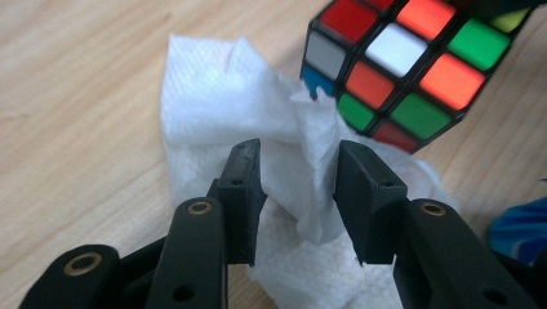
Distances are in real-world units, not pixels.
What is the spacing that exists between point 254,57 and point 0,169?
132 millimetres

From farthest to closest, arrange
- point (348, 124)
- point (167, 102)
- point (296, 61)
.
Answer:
1. point (296, 61)
2. point (167, 102)
3. point (348, 124)

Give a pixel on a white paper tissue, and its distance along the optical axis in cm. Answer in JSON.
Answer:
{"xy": [213, 102], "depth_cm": 12.5}

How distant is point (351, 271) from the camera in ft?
0.341

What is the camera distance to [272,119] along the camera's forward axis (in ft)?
0.350

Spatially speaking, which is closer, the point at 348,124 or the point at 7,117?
the point at 348,124

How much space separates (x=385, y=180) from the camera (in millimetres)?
70

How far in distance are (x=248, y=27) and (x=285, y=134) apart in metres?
0.088

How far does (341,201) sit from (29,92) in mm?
166

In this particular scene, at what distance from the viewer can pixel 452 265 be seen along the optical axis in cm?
4.9

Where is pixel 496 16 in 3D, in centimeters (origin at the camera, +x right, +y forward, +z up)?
(7.0, 8.8, 4.4)

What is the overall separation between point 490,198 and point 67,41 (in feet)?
0.766

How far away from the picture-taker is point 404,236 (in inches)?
2.62

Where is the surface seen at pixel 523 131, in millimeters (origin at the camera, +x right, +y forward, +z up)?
(126, 140, 12)

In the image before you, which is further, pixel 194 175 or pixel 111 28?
pixel 111 28

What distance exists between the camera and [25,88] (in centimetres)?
14.6

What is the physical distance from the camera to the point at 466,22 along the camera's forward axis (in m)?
0.091

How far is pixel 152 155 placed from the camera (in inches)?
5.29
